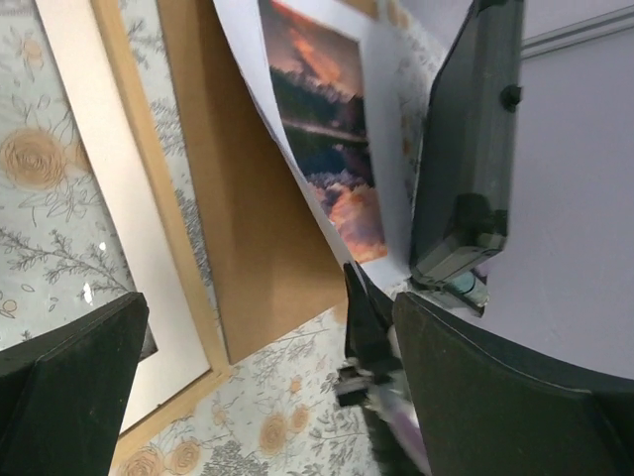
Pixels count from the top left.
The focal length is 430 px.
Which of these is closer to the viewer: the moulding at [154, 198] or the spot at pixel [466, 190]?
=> the moulding at [154, 198]
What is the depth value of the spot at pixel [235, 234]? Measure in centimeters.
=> 38.8 cm
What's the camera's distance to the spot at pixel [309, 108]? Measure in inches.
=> 18.9 in
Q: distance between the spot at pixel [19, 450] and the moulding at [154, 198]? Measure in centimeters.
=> 26.9 cm
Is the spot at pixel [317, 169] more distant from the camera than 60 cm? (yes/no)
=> no
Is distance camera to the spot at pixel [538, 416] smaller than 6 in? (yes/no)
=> yes
